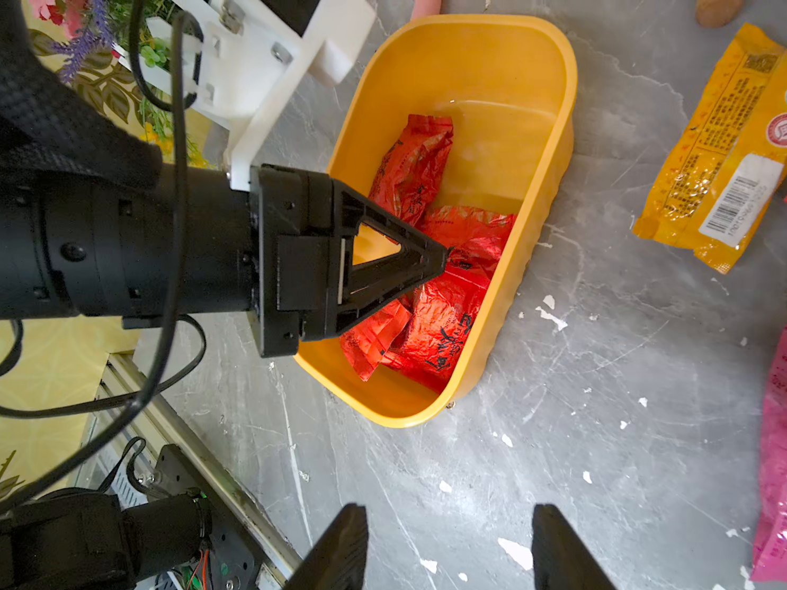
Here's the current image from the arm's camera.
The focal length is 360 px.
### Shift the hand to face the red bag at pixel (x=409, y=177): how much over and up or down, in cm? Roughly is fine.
3 cm left; 6 cm up.

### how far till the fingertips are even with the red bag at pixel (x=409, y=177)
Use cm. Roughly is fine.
22 cm.

